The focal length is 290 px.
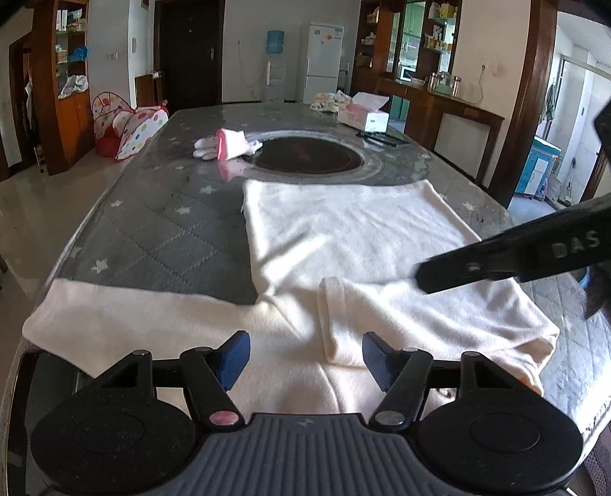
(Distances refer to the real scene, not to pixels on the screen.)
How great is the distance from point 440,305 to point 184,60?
4.664 metres

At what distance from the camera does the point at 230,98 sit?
12.019ft

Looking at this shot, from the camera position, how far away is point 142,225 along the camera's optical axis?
298 mm

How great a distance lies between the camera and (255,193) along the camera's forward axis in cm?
33.7

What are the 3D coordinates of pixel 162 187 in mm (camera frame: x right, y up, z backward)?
(-216, 120, -372)

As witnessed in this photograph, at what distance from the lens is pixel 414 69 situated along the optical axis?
3236mm

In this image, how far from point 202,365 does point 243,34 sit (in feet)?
15.139

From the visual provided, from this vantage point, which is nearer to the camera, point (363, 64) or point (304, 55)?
point (304, 55)

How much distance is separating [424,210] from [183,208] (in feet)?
1.053

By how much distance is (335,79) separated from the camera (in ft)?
11.217

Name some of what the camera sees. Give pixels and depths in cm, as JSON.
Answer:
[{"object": "cream sweatshirt", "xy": [354, 244], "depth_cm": 28.8}]

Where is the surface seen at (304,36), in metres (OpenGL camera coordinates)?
(-0.045, 3.300, -3.044)

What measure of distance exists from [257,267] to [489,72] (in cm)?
256.2

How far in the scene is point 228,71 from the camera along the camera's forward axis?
336.5 cm

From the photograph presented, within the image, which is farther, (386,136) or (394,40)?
(394,40)

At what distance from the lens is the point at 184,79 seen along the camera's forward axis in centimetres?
327.6

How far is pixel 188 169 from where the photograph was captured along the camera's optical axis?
422 millimetres

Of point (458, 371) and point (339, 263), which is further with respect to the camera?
point (339, 263)
